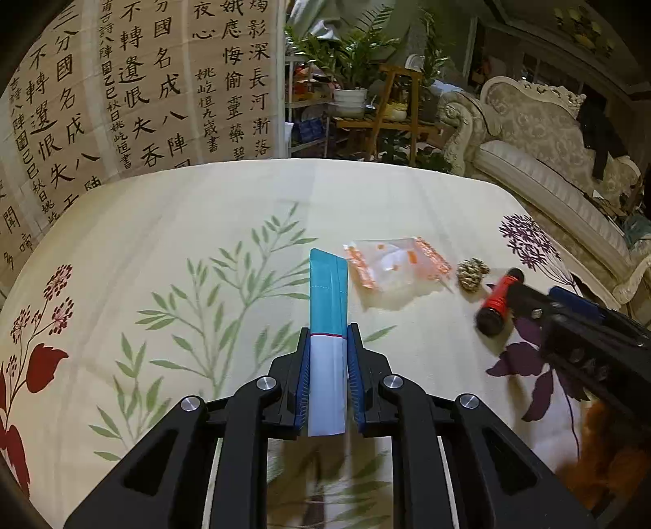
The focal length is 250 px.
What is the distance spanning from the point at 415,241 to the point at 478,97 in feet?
7.722

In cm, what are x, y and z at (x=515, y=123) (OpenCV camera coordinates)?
(142.1, -113.7, 122.9)

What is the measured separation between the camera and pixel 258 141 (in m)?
0.816

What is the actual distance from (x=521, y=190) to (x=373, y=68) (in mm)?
1015

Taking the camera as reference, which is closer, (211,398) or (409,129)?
(211,398)

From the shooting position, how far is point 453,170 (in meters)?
1.323

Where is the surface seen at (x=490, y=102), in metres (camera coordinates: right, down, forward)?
(1.309, -1.385, 1.341)

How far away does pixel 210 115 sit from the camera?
618mm

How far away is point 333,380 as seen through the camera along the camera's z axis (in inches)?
3.90

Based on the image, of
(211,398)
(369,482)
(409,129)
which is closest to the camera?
(369,482)

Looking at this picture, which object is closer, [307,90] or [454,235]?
[454,235]

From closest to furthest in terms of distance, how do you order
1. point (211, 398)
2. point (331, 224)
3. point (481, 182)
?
1. point (211, 398)
2. point (331, 224)
3. point (481, 182)

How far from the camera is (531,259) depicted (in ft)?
0.671

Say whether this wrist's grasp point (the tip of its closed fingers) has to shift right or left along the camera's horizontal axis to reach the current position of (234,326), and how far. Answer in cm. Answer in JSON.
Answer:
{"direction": "left", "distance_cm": 5.9}

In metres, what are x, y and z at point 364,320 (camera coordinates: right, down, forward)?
(0.023, 0.030, 0.155)

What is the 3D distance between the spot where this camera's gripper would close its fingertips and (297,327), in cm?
2.7

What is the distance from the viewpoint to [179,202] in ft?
0.773

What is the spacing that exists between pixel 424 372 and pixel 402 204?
0.177 metres

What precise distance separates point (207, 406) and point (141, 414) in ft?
0.278

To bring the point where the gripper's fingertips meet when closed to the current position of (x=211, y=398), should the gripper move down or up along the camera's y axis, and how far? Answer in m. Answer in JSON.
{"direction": "down", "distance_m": 0.034}

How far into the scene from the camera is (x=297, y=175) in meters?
0.277

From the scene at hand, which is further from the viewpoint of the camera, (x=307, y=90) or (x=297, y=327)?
(x=307, y=90)

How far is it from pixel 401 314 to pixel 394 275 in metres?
0.026

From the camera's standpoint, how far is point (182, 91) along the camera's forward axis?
49.4cm

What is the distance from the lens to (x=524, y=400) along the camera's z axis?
0.113 metres

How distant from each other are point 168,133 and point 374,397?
33.02 inches

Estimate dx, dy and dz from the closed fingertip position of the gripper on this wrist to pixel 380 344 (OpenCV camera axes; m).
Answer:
(0.031, 0.008, 0.014)
